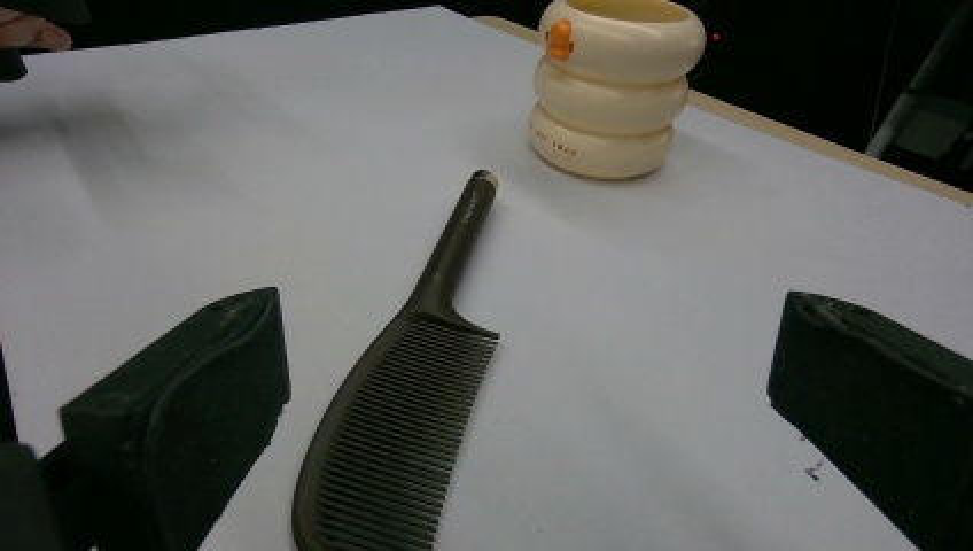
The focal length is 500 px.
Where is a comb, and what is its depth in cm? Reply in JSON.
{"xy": [372, 480], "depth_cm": 16.8}
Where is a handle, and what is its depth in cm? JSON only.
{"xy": [430, 299], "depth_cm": 22.3}
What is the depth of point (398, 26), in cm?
58.5
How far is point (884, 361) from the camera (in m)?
0.070
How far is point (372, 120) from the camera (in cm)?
39.3
